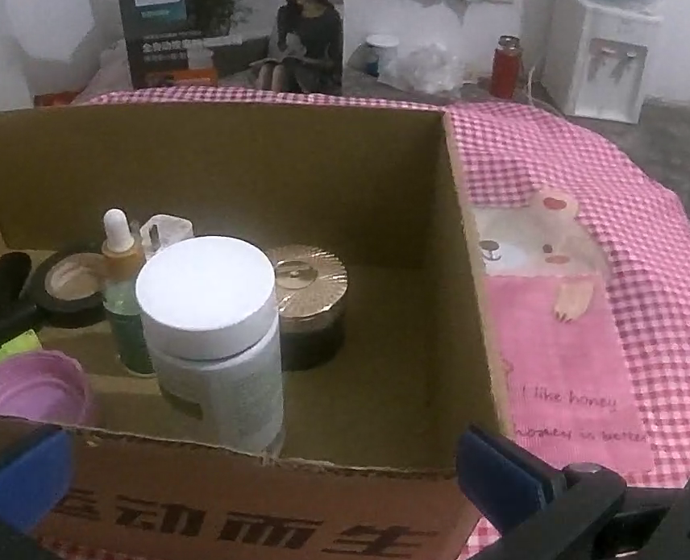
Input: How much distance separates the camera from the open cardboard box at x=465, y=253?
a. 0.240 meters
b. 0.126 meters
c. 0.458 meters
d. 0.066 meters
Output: a
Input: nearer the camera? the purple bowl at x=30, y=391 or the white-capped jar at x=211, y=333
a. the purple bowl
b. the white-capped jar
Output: b
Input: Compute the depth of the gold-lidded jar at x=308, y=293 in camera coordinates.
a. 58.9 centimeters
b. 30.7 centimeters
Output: b
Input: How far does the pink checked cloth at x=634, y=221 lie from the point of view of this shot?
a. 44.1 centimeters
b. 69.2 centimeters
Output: a
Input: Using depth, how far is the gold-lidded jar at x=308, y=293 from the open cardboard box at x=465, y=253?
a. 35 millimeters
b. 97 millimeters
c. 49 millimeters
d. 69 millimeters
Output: b
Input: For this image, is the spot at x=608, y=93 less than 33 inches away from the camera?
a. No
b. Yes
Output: a
